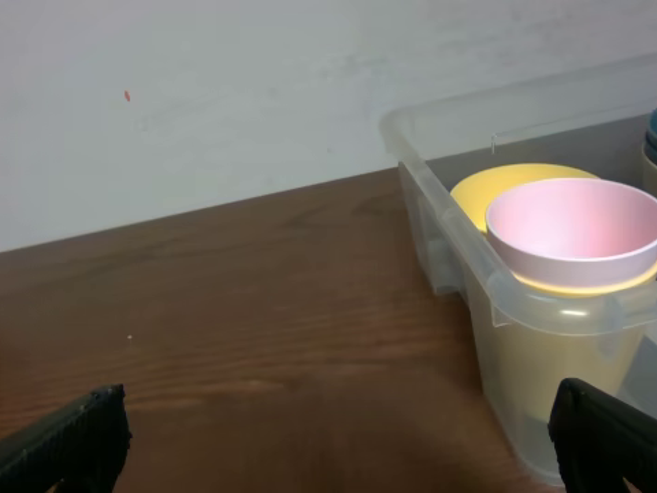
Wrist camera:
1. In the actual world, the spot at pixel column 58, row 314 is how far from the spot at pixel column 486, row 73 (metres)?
0.573m
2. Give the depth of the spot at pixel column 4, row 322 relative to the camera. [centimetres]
47.9cm
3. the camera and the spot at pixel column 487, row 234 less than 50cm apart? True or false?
true
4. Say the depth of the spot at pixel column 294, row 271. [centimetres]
45.0cm
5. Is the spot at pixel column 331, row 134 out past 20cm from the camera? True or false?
true
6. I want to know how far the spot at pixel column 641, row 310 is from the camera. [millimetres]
148mm
